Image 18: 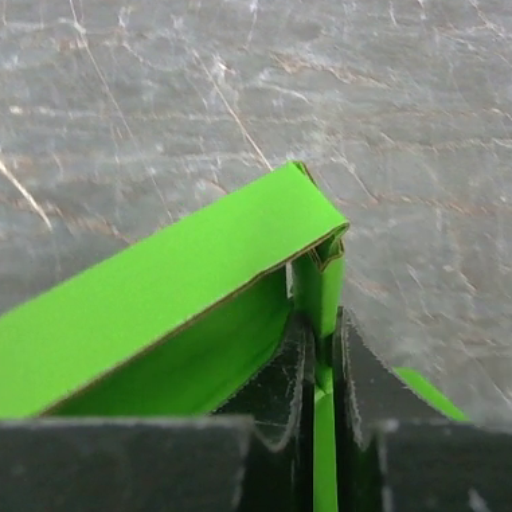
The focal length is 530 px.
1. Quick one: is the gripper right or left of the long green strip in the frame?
right
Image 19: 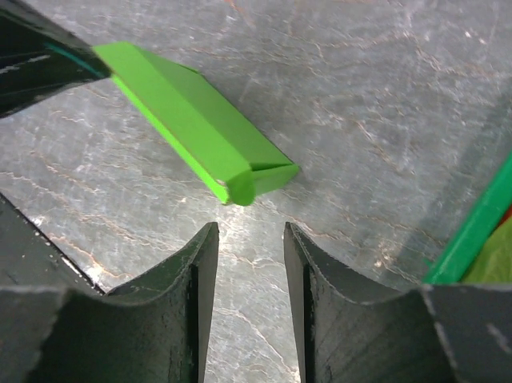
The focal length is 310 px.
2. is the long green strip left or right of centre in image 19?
right
